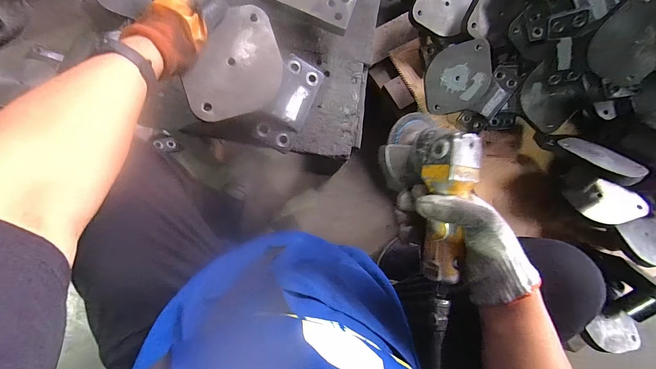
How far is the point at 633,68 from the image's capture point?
1.824ft

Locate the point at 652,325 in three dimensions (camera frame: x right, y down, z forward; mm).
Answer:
(918, 397, 807)

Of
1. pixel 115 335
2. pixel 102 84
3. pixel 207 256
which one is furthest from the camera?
pixel 207 256

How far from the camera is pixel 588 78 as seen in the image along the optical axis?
0.61m

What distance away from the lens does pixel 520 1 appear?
0.62m

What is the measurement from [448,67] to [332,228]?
49.1cm

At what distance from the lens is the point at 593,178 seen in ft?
1.92

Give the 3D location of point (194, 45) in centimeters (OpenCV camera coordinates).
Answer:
(-16.0, -16.8, 34.3)

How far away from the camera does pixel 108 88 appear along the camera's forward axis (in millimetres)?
258

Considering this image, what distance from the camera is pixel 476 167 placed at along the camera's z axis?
31.2cm

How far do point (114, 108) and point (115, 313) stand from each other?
221 millimetres

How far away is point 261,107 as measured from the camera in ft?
1.35

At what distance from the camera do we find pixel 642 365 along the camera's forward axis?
87.0 cm

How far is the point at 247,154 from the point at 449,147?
516 mm

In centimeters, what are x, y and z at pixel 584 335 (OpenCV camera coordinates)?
(51.2, 30.2, 57.0)

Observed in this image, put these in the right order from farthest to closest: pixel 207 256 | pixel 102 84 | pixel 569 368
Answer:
1. pixel 207 256
2. pixel 569 368
3. pixel 102 84

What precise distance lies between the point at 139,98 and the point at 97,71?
0.123ft

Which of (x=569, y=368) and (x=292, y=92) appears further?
(x=292, y=92)

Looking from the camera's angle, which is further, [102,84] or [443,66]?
[443,66]

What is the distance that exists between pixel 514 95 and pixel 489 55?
0.12 metres

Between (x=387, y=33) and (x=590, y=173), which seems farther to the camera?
(x=387, y=33)

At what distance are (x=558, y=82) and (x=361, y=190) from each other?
1.659 ft

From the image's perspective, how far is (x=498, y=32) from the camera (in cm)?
66.8
